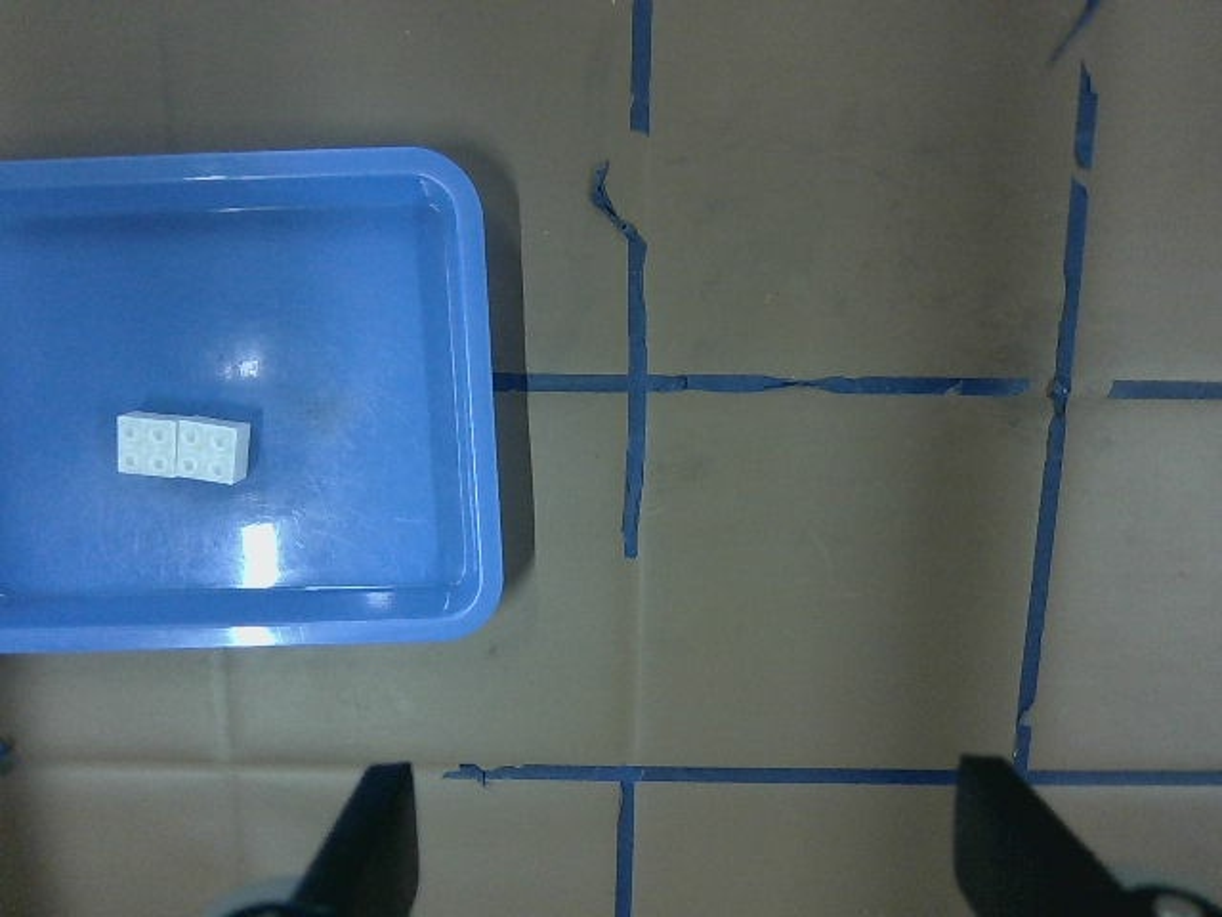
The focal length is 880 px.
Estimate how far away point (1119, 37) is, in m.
0.462
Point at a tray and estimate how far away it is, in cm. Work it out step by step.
Position in the image: (294, 295)
Endpoints: (238, 154), (252, 645)
Size in pixels = sqrt((252 - 238)**2 + (645 - 154)**2) = 491 px
Actual size ~ 26.4 cm
Depth = focal length * actual size / size in pixels = 880 * 26.4 / 491 = 47.3 cm
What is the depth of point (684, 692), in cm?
52.9
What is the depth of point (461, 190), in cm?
44.5
